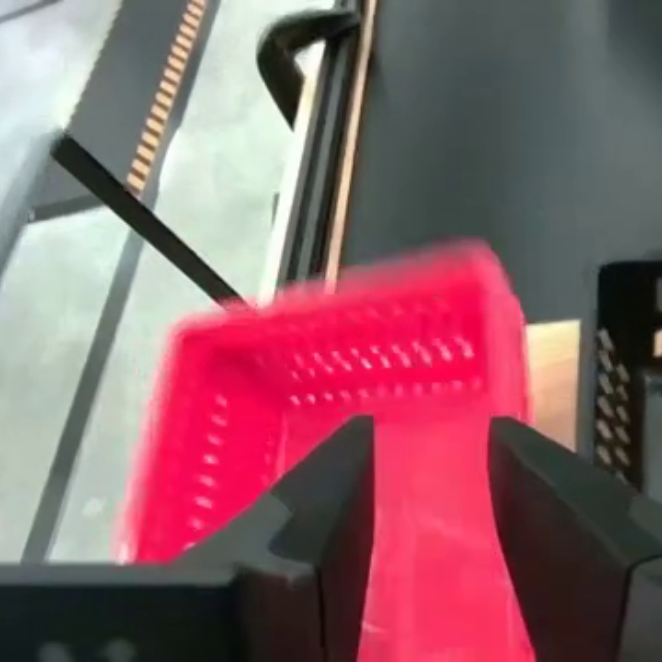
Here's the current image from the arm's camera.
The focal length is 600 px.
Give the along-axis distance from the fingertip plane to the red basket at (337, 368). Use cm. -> Still 9.6 cm.
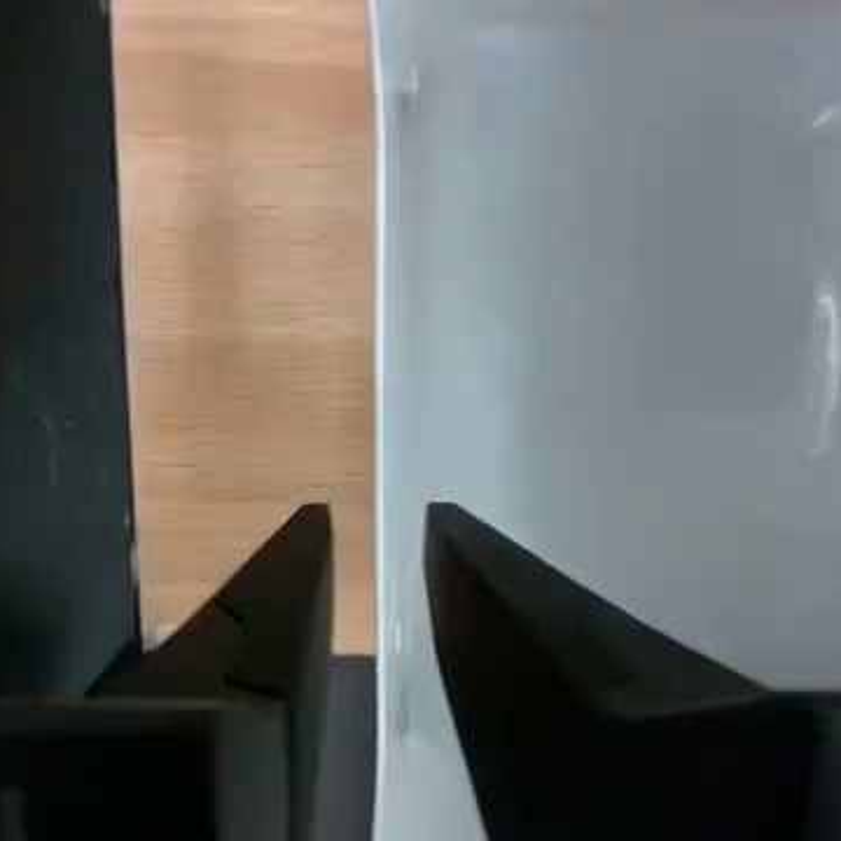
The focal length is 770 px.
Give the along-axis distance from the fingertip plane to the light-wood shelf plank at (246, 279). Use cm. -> Still 9.2 cm.
